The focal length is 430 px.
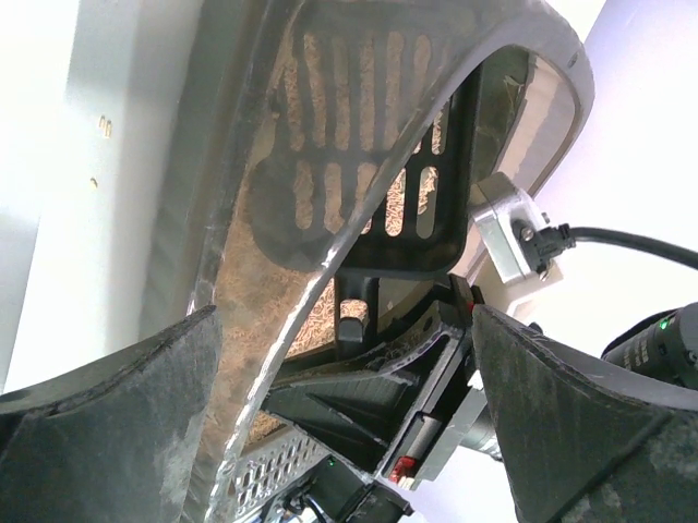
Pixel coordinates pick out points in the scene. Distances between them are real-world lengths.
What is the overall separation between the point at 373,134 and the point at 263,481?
0.798 ft

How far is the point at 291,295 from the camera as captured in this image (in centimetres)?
15.0

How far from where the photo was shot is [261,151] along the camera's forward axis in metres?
0.138

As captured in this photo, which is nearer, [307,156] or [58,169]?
[307,156]

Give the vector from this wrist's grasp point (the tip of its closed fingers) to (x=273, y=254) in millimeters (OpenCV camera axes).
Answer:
(-25, -21, -2)

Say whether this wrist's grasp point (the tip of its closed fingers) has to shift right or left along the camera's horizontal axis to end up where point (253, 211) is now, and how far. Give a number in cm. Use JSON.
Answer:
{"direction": "left", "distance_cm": 3.2}

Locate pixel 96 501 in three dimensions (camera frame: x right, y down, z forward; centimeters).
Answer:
(-4.8, 4.5, 7.8)

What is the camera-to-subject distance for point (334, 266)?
0.144 m

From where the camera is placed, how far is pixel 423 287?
222 millimetres

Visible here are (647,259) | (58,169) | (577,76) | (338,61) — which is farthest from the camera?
(647,259)

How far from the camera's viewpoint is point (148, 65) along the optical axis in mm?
163

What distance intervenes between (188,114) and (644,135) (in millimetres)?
642

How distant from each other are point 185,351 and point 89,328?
0.117 metres

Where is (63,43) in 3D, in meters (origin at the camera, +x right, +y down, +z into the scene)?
(-0.051, -0.039, 0.075)

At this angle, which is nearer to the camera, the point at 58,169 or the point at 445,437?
the point at 58,169

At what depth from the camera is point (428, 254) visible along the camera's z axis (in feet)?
0.622

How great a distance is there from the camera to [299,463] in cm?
31.3

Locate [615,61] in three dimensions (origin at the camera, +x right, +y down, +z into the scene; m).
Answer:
(0.374, -0.285, 0.596)

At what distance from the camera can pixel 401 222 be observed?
193 mm

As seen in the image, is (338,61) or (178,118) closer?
(338,61)

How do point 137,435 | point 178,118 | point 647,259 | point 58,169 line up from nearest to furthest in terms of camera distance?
point 137,435
point 58,169
point 178,118
point 647,259

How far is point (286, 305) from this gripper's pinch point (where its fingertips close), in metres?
0.022

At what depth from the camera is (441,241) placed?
18.8 centimetres

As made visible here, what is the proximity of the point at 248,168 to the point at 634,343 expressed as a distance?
17.6cm

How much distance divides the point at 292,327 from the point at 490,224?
91 millimetres

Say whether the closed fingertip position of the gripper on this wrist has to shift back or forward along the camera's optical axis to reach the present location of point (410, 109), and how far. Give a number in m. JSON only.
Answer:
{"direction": "back", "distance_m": 0.027}

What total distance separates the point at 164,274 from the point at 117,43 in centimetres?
9.6
